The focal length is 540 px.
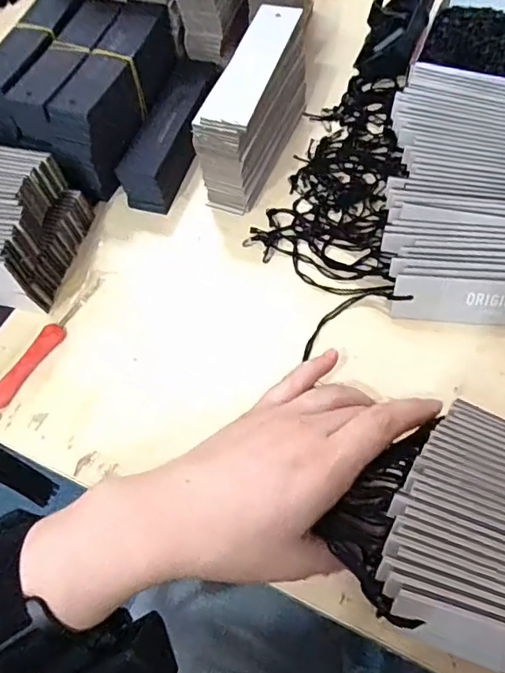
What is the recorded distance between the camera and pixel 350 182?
408mm

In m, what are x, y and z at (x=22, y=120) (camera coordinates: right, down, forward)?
(-0.163, -0.154, 0.382)

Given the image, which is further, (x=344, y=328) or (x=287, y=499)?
(x=344, y=328)

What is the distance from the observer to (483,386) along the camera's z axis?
328 millimetres

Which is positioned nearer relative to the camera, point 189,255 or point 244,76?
point 244,76

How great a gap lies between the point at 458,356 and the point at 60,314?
0.868ft

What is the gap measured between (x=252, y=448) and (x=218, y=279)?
162 mm

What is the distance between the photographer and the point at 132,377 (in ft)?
1.138

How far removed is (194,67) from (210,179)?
0.133 metres

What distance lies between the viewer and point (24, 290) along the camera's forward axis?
0.342 m

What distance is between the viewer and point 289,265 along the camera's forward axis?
379mm

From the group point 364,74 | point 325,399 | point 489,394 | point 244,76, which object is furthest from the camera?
point 364,74

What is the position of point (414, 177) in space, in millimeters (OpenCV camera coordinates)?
(113, -111, 376)

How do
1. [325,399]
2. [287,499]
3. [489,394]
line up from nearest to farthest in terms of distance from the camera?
[287,499] < [325,399] < [489,394]

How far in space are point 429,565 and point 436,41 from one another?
42.3cm

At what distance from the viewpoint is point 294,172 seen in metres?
0.419

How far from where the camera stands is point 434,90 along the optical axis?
0.414 m

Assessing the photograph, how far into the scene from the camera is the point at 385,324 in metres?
0.351

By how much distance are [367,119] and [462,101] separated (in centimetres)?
7.3

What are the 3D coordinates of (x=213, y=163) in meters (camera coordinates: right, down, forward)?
(-0.027, -0.118, 0.366)

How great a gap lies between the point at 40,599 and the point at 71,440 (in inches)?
4.60

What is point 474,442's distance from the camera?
0.242 m

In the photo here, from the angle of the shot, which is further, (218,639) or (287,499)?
(218,639)
